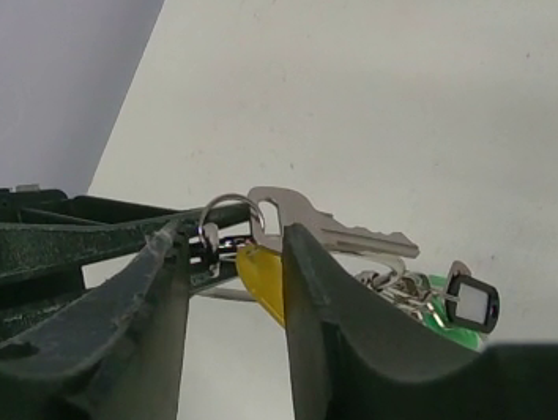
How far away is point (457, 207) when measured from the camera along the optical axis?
0.440 m

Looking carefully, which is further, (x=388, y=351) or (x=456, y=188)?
(x=456, y=188)

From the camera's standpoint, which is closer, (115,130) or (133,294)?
(133,294)

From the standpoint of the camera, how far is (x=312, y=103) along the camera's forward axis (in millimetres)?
548

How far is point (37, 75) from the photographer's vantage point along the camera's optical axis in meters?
0.712

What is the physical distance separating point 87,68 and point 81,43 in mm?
33

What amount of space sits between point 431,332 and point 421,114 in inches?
16.12

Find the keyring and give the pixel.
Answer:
(226, 212)

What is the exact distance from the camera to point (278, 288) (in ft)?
0.533

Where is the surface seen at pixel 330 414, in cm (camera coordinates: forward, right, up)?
(7.5, 0.6, -2.4)

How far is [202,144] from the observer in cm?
62.6

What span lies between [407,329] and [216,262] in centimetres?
8.6

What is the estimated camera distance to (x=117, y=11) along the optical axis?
0.764 metres

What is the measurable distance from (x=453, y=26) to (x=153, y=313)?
1.465 feet

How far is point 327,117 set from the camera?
534 millimetres

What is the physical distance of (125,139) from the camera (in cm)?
71.3

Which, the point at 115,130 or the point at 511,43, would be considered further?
the point at 115,130

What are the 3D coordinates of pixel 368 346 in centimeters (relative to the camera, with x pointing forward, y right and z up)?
(7.8, 1.1, -1.7)
